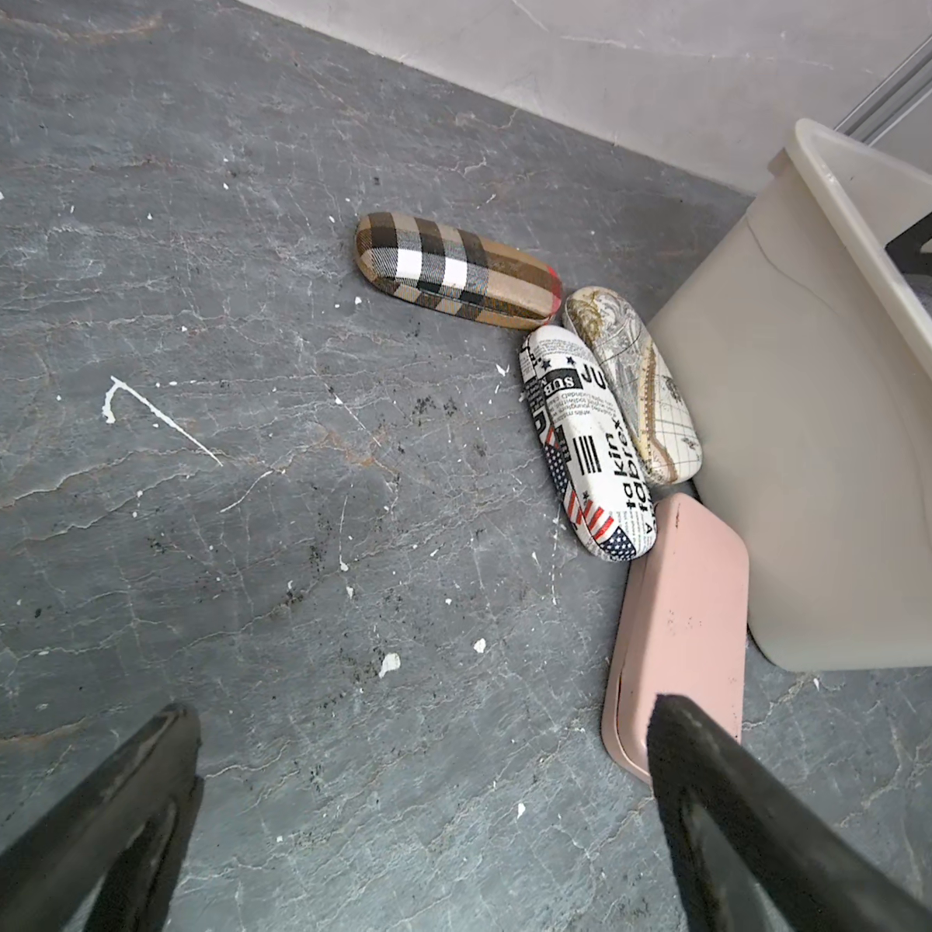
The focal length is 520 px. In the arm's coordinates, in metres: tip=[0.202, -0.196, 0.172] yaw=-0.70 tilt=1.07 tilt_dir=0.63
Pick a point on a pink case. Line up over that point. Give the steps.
Pink case: at (680, 635)
Spot straight below the gripper: (278, 769)
Offset right in the picture ≈ 0.212 m
Offset up in the picture ≈ 0.062 m
Picture right, in the arm's axes = (cos(yaw), sin(yaw)) = (cos(-0.70), sin(-0.70)) = (0.765, -0.644)
Picture up, in the arm's axes = (-sin(yaw), cos(yaw)) = (0.644, 0.765)
Move = offset right * picture right + offset up * picture up = 0.212 * (0.765, -0.644) + 0.062 * (0.644, 0.765) = (0.202, -0.089) m
Goal = tip + move = (0.202, -0.196) + (0.202, -0.089) = (0.404, -0.285) m
Length of the move = sqrt(0.202^2 + (-0.089)^2) = 0.221 m
Lined up before moving (within 0.02 m)? 0.221 >= 0.02, so no
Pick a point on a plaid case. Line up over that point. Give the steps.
Plaid case: at (422, 260)
Spot straight below the gripper: (278, 769)
Offset right in the picture ≈ 0.046 m
Offset up in the picture ≈ 0.268 m
Picture right, in the arm's axes = (cos(yaw), sin(yaw)) = (cos(-0.70), sin(-0.70)) = (0.765, -0.644)
Picture up, in the arm's axes = (-sin(yaw), cos(yaw)) = (0.644, 0.765)
Move = offset right * picture right + offset up * picture up = 0.046 * (0.765, -0.644) + 0.268 * (0.644, 0.765) = (0.208, 0.175) m
Goal = tip + move = (0.202, -0.196) + (0.208, 0.175) = (0.410, -0.021) m
Length of the move = sqrt(0.208^2 + 0.175^2) = 0.272 m
Lined up before moving (within 0.02 m)? 0.272 >= 0.02, so no
